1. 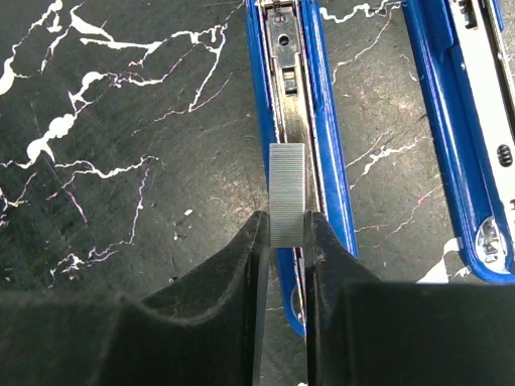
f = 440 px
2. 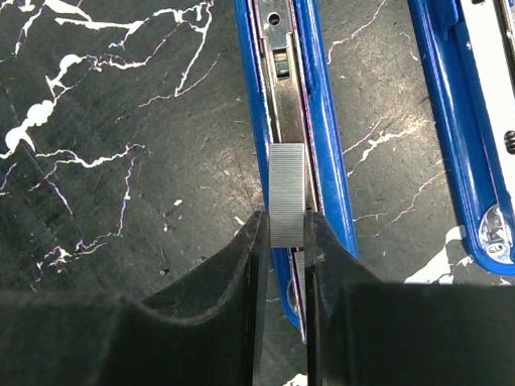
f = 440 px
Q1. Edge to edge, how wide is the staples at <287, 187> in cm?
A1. 1.2 centimetres.

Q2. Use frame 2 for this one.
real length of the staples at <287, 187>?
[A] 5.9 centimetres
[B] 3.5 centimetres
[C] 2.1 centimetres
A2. B

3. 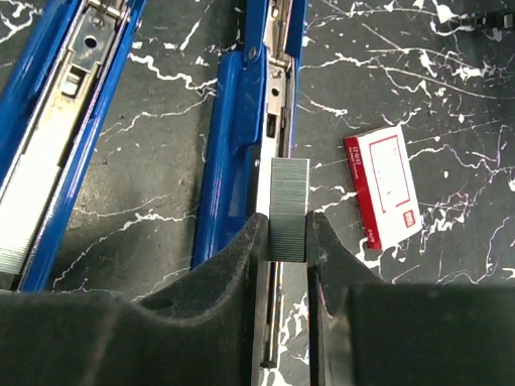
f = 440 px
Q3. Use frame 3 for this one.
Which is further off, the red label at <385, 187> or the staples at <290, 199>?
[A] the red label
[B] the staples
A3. A

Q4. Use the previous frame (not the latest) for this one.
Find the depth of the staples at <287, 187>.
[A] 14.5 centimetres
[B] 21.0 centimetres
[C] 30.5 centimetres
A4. A

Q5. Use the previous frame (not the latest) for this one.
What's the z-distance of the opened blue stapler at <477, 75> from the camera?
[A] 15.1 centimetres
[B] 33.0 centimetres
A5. A

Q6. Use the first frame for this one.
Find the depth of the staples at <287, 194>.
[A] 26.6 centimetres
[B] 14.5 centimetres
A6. B

